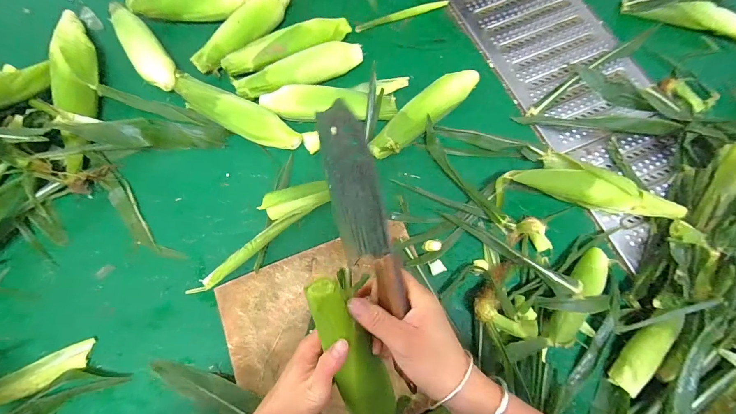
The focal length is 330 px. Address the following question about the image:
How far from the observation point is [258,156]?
0.55m

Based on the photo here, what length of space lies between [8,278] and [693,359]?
94.7cm

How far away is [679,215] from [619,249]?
0.09 meters

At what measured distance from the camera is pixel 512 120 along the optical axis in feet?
1.95

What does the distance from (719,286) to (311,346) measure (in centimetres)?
55.9

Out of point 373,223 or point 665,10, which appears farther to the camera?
point 665,10

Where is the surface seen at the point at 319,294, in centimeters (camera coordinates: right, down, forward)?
(-4.3, 7.7, 28.9)

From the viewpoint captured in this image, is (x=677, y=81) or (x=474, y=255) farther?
(x=677, y=81)

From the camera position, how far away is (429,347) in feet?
0.90

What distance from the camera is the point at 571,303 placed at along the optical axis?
45.7 centimetres

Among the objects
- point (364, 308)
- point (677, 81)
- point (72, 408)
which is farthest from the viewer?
point (677, 81)

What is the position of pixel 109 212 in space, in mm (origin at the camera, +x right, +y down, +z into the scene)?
(-400, 9, 507)

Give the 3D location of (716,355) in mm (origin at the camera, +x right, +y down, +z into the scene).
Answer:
(451, 192, 423)

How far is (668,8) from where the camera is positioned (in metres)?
0.62

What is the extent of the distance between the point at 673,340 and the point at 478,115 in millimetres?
437

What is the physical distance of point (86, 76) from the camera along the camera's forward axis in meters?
0.54

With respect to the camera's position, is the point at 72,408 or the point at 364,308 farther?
the point at 72,408

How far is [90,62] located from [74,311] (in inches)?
16.03

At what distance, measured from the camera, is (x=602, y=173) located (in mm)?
500

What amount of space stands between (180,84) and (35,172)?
241 mm

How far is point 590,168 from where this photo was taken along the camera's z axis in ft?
1.64

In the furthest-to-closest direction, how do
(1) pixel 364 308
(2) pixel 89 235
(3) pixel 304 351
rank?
(2) pixel 89 235 > (3) pixel 304 351 > (1) pixel 364 308

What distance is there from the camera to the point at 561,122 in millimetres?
581
